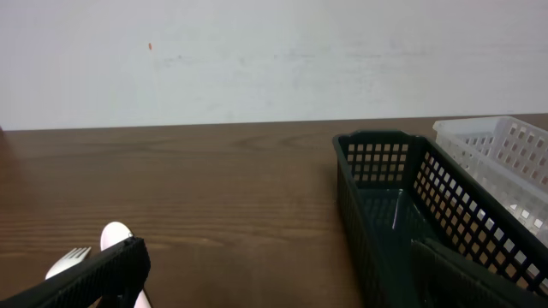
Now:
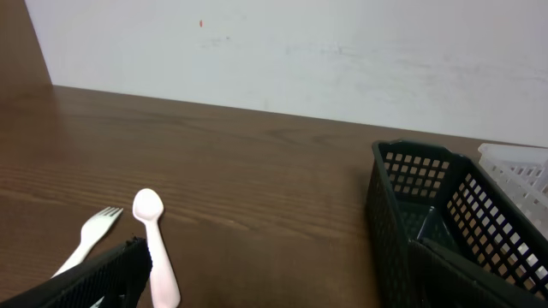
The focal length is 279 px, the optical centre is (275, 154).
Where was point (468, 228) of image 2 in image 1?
[434, 204]
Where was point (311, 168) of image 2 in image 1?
[280, 172]
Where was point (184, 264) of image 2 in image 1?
[160, 293]
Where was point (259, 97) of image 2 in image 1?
[221, 110]
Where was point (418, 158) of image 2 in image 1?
[378, 145]
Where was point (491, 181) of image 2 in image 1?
[447, 156]
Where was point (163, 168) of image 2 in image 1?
[130, 197]
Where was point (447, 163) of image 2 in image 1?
[406, 145]
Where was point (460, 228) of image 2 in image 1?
[427, 205]
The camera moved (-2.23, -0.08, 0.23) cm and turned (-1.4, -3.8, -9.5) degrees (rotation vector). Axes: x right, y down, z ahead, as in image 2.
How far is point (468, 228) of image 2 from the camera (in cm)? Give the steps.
In image 1: (434, 204)
Lens distortion: small
With the camera's turn undone = (434, 204) rotated by (1.4, 3.8, 9.5) degrees = (448, 227)
Shift in x = 448 − 468 = -20 px
Pixels from centre = 448 − 275 = 173 px
Depth = (focal length × move right − pixels from centre × move ahead) ÷ shift = (279 × (-2.23) − 173 × 0.23) ÷ (-20) = (-622.17 − 39.79) ÷ (-20) = -661.96 ÷ (-20) = 33.1 cm
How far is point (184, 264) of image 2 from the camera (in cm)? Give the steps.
In image 1: (160, 293)
Lens distortion: small
With the camera's turn undone = (160, 293) rotated by (1.4, 3.8, 9.5) degrees = (162, 263)
Shift in x = 162 − 184 = -22 px
Pixels from centre = 162 − 275 = -113 px
Depth = (focal length × move right − pixels from centre × move ahead) ÷ shift = (279 × (-2.23) − (-113) × 0.23) ÷ (-22) = (-622.17 − (-25.99)) ÷ (-22) = -596.18 ÷ (-22) = 27.1 cm
